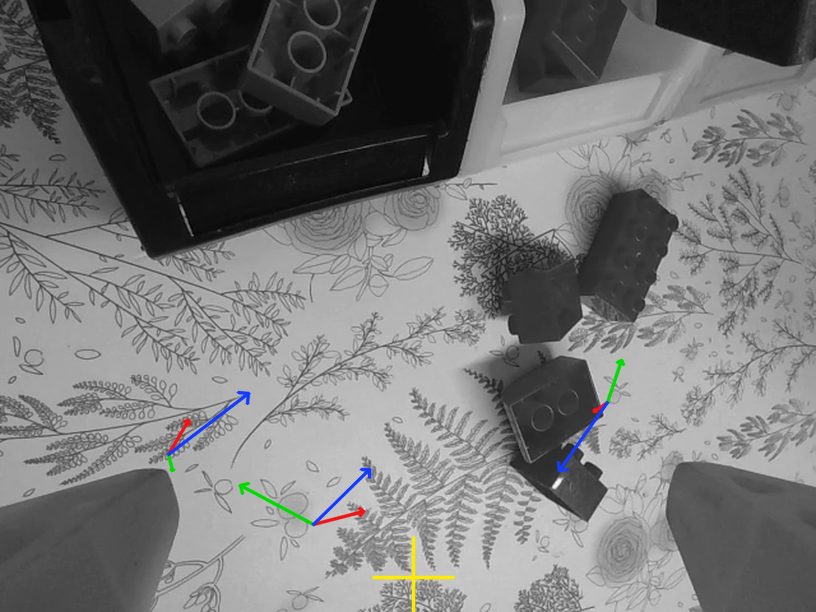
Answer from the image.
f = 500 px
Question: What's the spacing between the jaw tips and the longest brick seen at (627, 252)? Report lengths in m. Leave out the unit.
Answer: 0.200

